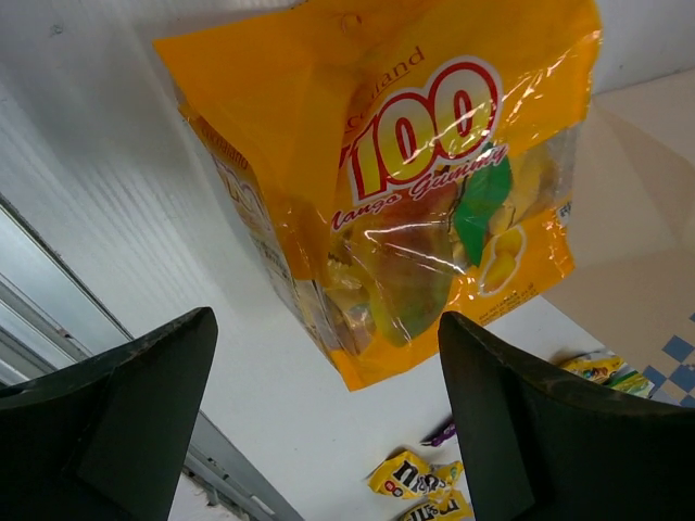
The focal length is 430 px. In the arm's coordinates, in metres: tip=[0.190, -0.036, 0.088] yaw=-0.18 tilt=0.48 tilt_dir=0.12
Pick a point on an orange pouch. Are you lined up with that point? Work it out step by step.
Orange pouch: at (402, 185)
Where the gripper would land: (321, 309)
Gap right in the image ≈ 0.029 m
Gap up in the image ≈ 0.043 m
Image right, in the arm's axes = (cos(yaw), sin(yaw)) = (cos(-0.18), sin(-0.18)) = (0.984, -0.179)
Image up, in the arm's axes = (-sin(yaw), cos(yaw)) = (0.179, 0.984)
Move = gap right × image right + gap up × image up = 0.029 × (0.984, -0.179) + 0.043 × (0.179, 0.984) = (0.036, 0.037) m
New position = tip + move = (0.190, -0.036) + (0.036, 0.037) = (0.226, 0.001) m
Length of the move = √(0.036² + 0.037²) = 0.052 m
Lined up (within 0.02 m)? 0.052 ≥ 0.02, so no
